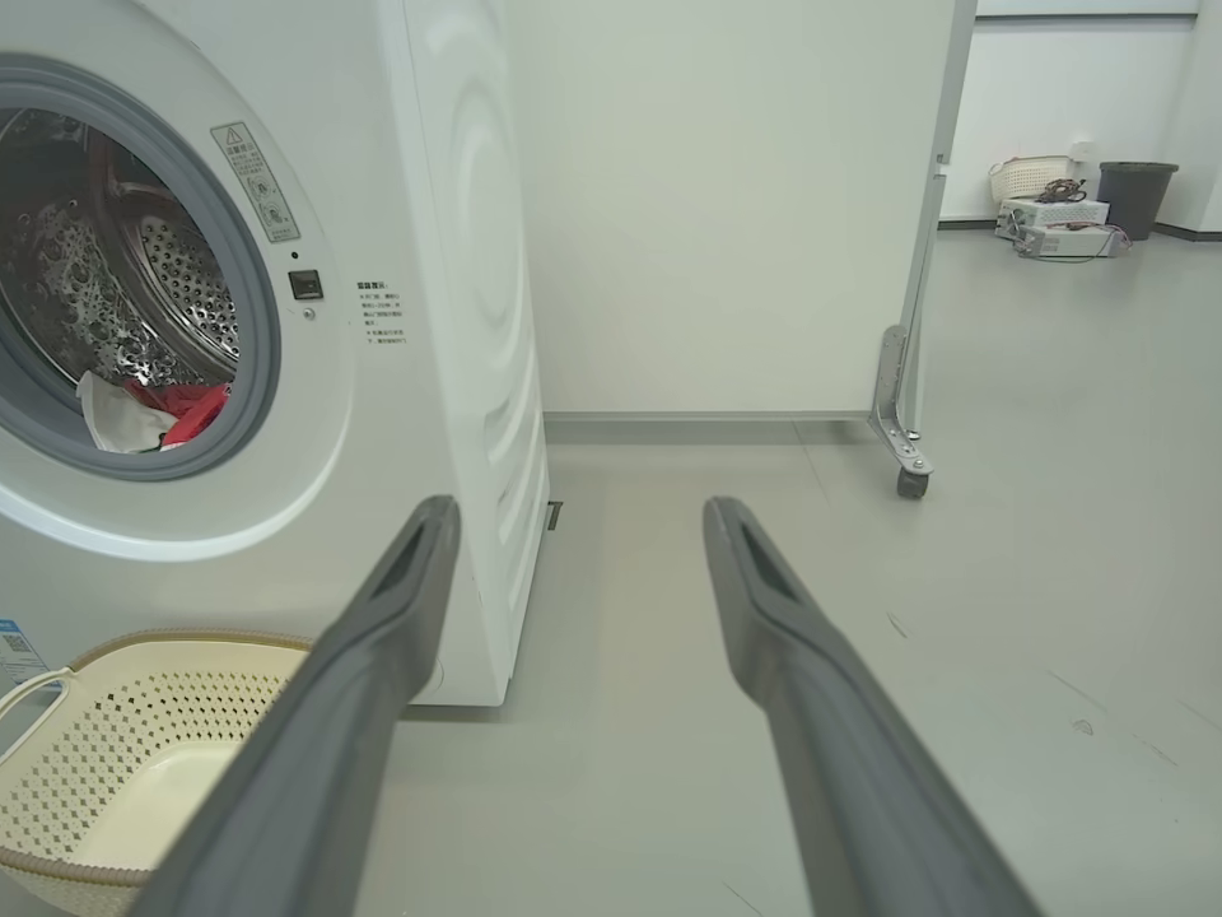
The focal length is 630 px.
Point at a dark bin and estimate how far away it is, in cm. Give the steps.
Location: (1136, 198)
Edge pixels: (1130, 239), (1139, 162)
Size in pixels = sqrt((1139 - 1130)^2 + (239 - 162)^2) = 78 px
Physical size: about 27.3 cm
Distance from the camera = focal length * physical size / size in pixels = 630 * 27.3 / 78 = 220.5 cm
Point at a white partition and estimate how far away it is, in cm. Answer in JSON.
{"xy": [737, 203], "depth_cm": 92.4}
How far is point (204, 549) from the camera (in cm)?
57.9
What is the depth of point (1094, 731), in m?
0.627
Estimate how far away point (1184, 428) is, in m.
1.144
